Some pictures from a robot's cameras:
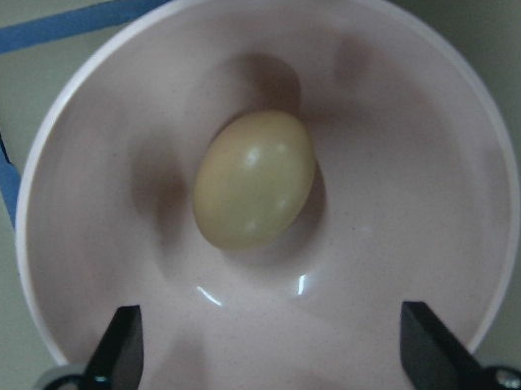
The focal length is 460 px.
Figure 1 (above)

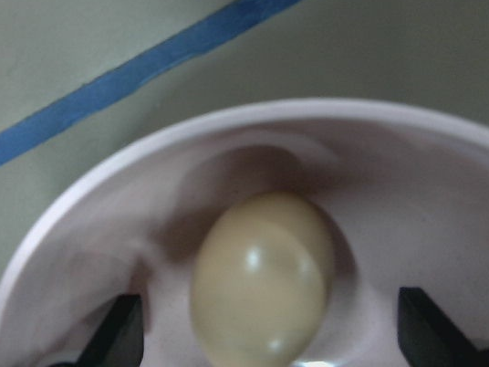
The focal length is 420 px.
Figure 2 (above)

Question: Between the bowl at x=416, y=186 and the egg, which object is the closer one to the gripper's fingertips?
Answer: The egg.

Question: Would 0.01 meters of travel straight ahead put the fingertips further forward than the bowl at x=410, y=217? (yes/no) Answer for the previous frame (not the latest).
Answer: No.

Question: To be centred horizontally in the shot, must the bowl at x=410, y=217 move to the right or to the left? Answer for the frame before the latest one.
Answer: Left.

